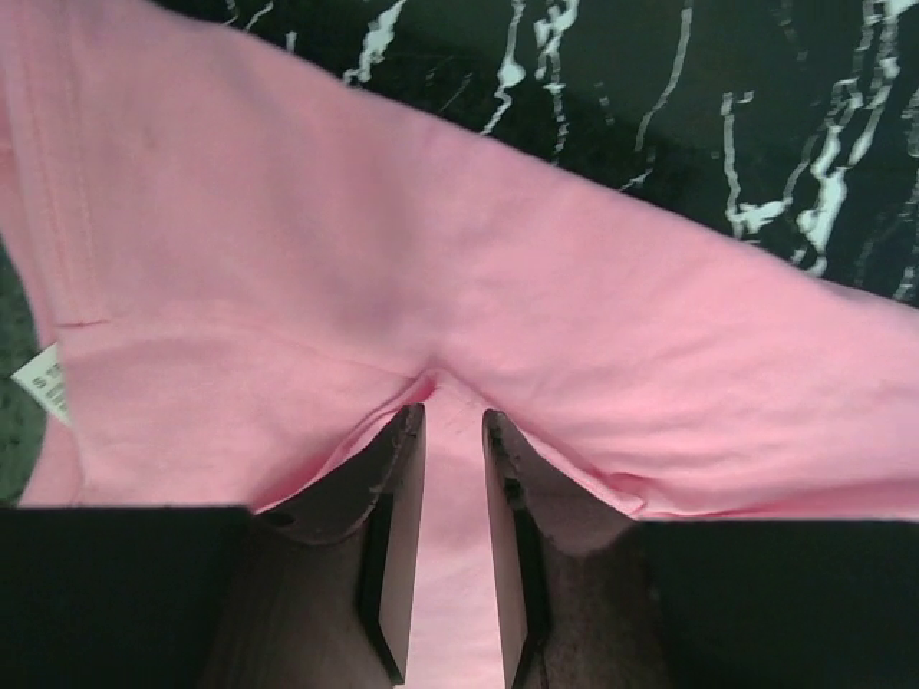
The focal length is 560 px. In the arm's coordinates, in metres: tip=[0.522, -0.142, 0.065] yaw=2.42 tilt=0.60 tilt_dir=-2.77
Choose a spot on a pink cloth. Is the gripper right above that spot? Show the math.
Pink cloth: pixel (269, 257)
Where the gripper would land: (414, 362)
Offset right in the image ≈ -0.044 m
Offset up in the image ≈ 0.038 m
Image right, in the arm's axes = (cos(yaw), sin(yaw)) = (cos(2.42), sin(2.42)) = (-0.751, 0.661)
Image up, in the arm's axes = (-sin(yaw), cos(yaw)) = (-0.661, -0.751)
Move = offset right · image right + offset up · image up = -0.044 · (-0.751, 0.661) + 0.038 · (-0.661, -0.751) = (0.008, -0.058) m
Target = tip + move = (0.522, -0.142) + (0.008, -0.058) = (0.530, -0.200) m
Length of the move = √(0.008² + (-0.058)²) = 0.059 m
Lined up (within 0.02 m)? 0.059 ≥ 0.02, so no
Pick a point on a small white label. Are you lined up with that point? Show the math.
Small white label: pixel (39, 376)
Where the gripper would land: (414, 362)
Offset right in the image ≈ -0.110 m
Offset up in the image ≈ 0.006 m (as if seen from straight overhead; perspective puts the point's pixel below the landing spot)
Image right, in the arm's axes = (cos(yaw), sin(yaw)) = (cos(2.42), sin(2.42)) = (-0.751, 0.661)
Image up, in the arm's axes = (-sin(yaw), cos(yaw)) = (-0.661, -0.751)
Move = offset right · image right + offset up · image up = -0.110 · (-0.751, 0.661) + 0.006 · (-0.661, -0.751) = (0.079, -0.077) m
Target = tip + move = (0.522, -0.142) + (0.079, -0.077) = (0.601, -0.219) m
Length of the move = √(0.079² + (-0.077)²) = 0.110 m
Lined up (within 0.02 m)? 0.110 ≥ 0.02, so no
